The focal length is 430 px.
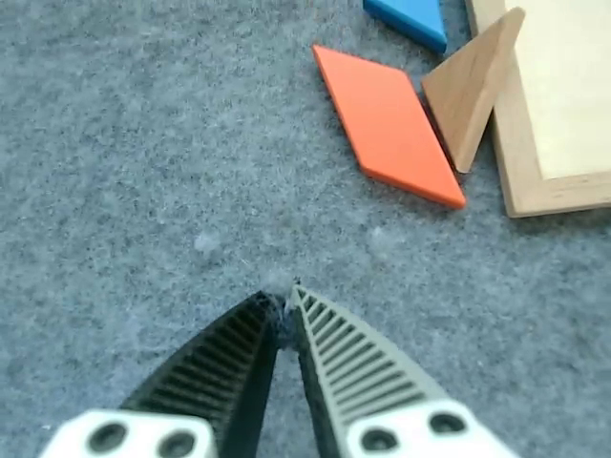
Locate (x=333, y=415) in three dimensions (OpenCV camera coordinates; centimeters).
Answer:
(0.5, 3.5, 8.1)

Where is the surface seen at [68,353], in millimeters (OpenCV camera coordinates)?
(-88, 46, 161)

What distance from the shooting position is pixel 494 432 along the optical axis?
0.129m

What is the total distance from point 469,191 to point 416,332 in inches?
1.95

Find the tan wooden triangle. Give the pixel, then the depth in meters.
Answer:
[473,86], 0.134 meters

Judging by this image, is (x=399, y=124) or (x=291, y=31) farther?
(x=291, y=31)

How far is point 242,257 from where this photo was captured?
154mm

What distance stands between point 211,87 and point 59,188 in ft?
0.243

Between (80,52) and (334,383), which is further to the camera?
(80,52)

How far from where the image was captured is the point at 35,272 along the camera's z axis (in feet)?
0.560

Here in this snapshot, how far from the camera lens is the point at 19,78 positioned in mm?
189

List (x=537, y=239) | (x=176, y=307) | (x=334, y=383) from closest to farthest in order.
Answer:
(x=334, y=383), (x=537, y=239), (x=176, y=307)

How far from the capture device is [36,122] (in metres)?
0.183

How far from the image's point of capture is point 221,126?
0.165 metres

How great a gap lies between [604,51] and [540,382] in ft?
0.349

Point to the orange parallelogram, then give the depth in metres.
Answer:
(387,118), 0.143 metres

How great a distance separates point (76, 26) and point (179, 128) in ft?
0.238

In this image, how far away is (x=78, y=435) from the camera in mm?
72

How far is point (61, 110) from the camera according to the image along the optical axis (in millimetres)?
182
